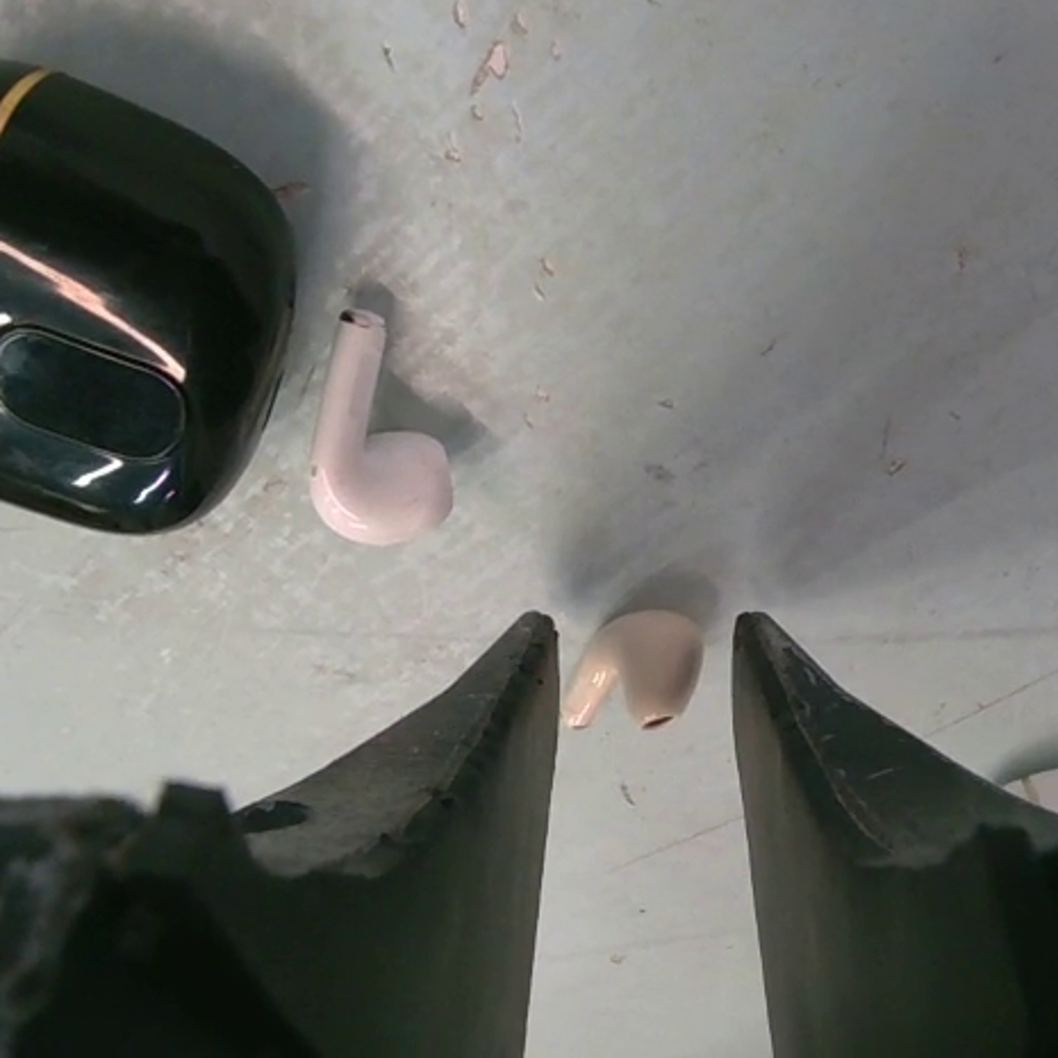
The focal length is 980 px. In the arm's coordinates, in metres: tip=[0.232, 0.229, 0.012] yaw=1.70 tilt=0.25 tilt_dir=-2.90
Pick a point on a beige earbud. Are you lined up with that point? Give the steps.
Beige earbud: pixel (647, 647)
Going straight down, the gripper lands at: (640, 627)
Error right in the picture ≈ 0.001 m
Error up in the picture ≈ -0.003 m
Picture right, in the arm's axes = (cos(yaw), sin(yaw)) = (cos(1.70), sin(1.70)) = (-0.129, 0.992)
Picture up, in the arm's axes = (-sin(yaw), cos(yaw)) = (-0.992, -0.129)
Move = error right * picture right + error up * picture up = 0.001 * (-0.129, 0.992) + (-0.003) * (-0.992, -0.129) = (0.003, 0.001) m
Target = tip + move = (0.232, 0.229) + (0.003, 0.001) = (0.235, 0.230) m
Length of the move = sqrt(0.003^2 + 0.001^2) = 0.003 m
Lined up (within 0.02 m)? 0.003 < 0.02, so yes
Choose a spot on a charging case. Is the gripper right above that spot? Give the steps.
Charging case: pixel (71, 244)
Going straight down, the gripper lands at: (640, 627)
Error right in the picture ≈ -0.055 m
Error up in the picture ≈ 0.068 m
Picture right, in the arm's axes = (cos(yaw), sin(yaw)) = (cos(1.70), sin(1.70)) = (-0.129, 0.992)
Picture up, in the arm's axes = (-sin(yaw), cos(yaw)) = (-0.992, -0.129)
Move = error right * picture right + error up * picture up = -0.055 * (-0.129, 0.992) + 0.068 * (-0.992, -0.129) = (-0.060, -0.063) m
Target = tip + move = (0.232, 0.229) + (-0.060, -0.063) = (0.172, 0.166) m
Length of the move = sqrt((-0.060)^2 + (-0.063)^2) = 0.087 m
Lined up (within 0.02 m)? 0.087 >= 0.02, so no
